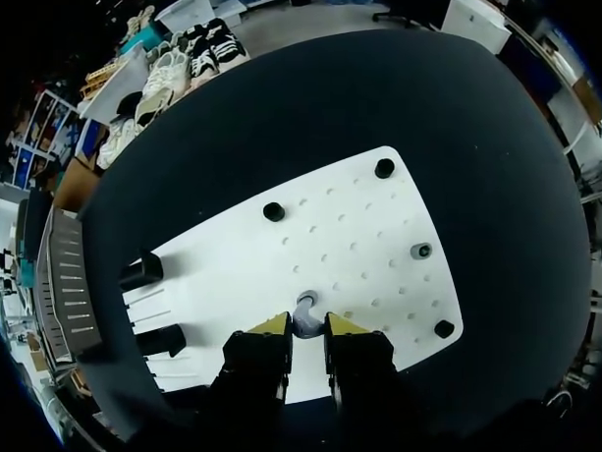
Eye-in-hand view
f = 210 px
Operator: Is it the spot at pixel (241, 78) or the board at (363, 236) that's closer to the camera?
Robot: the board at (363, 236)
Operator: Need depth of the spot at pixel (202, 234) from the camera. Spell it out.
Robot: fifteen centimetres
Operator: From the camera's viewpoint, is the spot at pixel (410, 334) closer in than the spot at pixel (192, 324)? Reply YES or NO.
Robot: YES
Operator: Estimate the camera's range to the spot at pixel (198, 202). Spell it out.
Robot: sixteen centimetres
